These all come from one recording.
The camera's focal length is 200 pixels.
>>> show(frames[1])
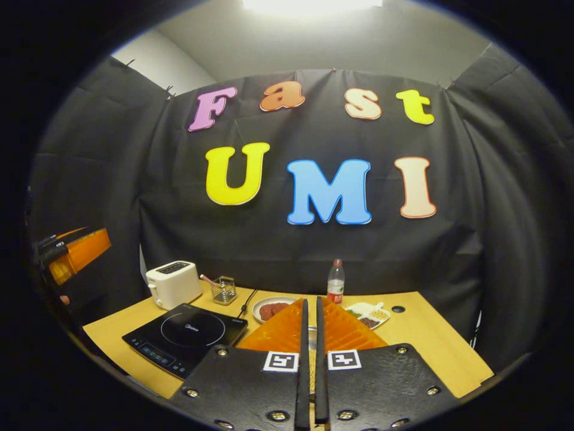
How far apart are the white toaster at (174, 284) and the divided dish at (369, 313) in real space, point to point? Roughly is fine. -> 0.72 meters
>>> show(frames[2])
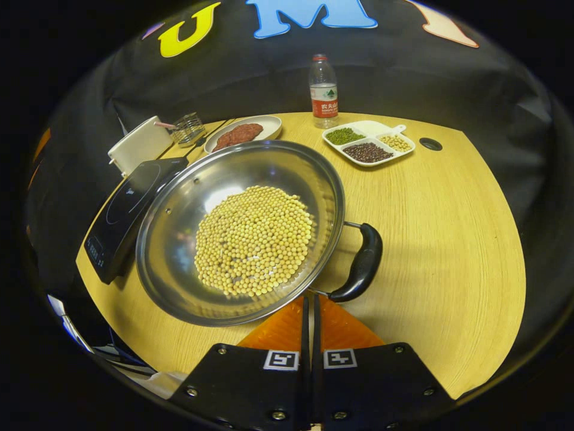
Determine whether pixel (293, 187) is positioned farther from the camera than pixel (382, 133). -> no
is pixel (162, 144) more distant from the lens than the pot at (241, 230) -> yes
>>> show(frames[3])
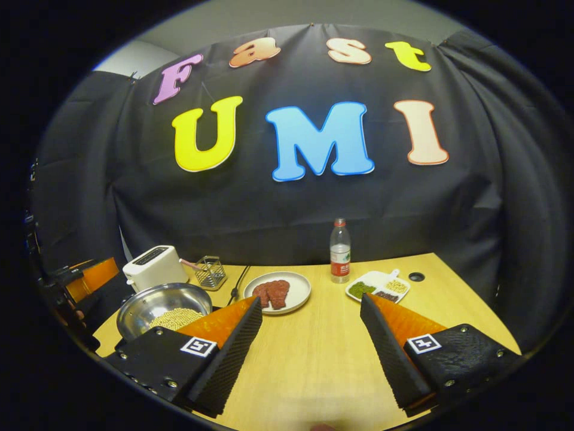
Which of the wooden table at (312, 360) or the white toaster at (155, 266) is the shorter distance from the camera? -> the wooden table
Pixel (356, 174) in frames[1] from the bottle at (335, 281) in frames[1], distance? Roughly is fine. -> 0.50 meters
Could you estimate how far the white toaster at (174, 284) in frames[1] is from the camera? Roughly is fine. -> 0.58 meters
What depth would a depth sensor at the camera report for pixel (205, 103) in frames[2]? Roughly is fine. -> 0.57 meters
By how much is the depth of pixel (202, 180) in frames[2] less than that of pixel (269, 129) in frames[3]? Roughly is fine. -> 0.34 meters
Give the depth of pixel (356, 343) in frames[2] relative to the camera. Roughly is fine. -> 0.07 meters
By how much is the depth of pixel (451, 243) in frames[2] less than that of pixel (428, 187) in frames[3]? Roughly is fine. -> 0.37 meters
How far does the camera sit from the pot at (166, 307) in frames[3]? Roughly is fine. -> 0.39 meters
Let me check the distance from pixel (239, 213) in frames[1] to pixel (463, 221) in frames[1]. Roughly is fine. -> 1.02 meters
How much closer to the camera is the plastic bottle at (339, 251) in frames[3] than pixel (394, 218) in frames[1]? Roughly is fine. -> 0.17 meters
